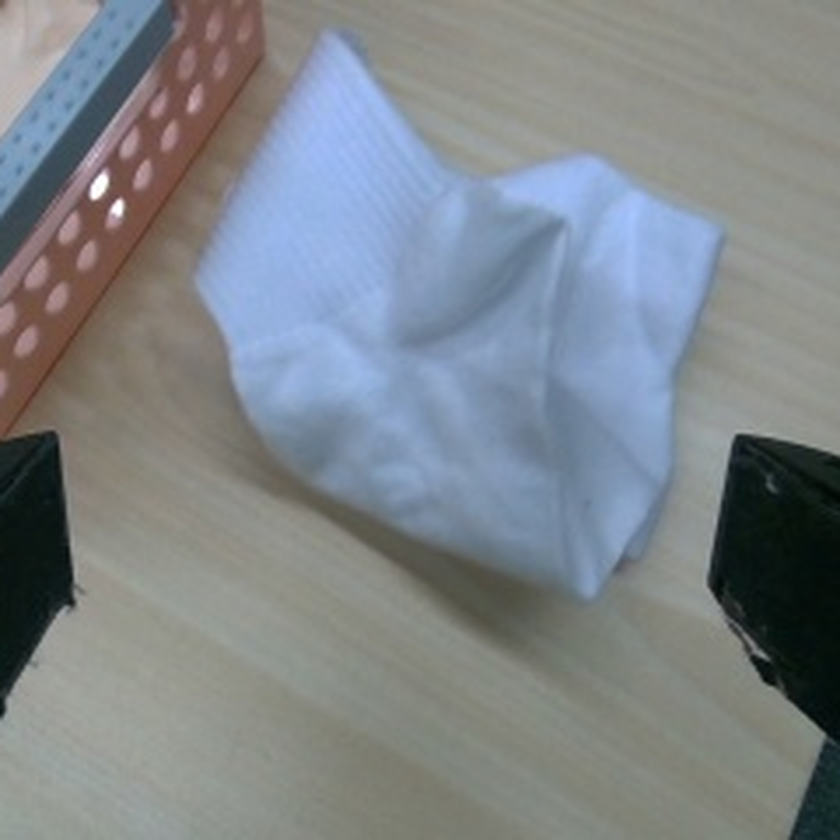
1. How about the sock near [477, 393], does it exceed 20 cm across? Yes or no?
no
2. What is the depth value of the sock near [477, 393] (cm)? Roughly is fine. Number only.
17
